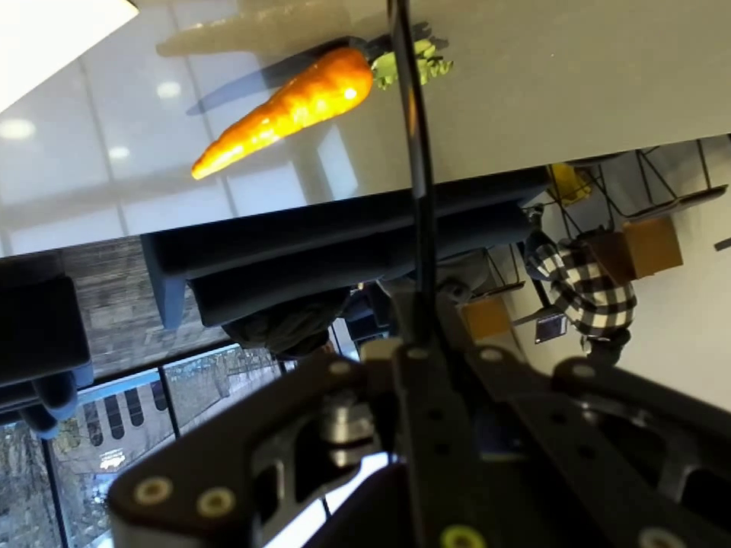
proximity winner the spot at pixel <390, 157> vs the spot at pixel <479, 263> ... The spot at pixel <390, 157>
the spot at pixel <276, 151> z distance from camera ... 0.498 m
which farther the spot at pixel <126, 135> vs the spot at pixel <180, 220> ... The spot at pixel <180, 220>
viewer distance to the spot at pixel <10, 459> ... 5.430 m
